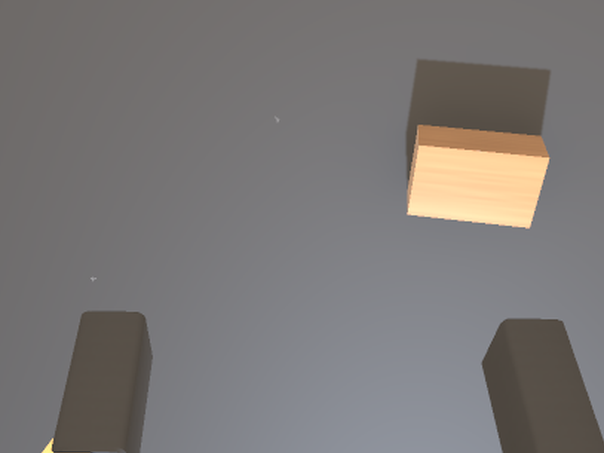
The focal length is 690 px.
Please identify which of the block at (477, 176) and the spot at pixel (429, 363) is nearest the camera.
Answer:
Of the block at (477, 176) and the spot at pixel (429, 363), the camera is closer to the block at (477, 176).
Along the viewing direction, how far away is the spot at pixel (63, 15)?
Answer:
The estimated depth of the spot at pixel (63, 15) from the camera is 29.2cm.
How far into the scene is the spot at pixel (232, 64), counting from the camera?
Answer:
The spot at pixel (232, 64) sits 29.4cm from the camera.
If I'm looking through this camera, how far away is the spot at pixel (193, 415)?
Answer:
The distance between the camera and the spot at pixel (193, 415) comes out to 40.7cm.
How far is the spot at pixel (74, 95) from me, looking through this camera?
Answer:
Relative to the camera, the spot at pixel (74, 95) sits at a depth of 31.0cm.
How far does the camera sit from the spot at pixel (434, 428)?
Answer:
As far as I can tell, the spot at pixel (434, 428) is 38.6cm from the camera.
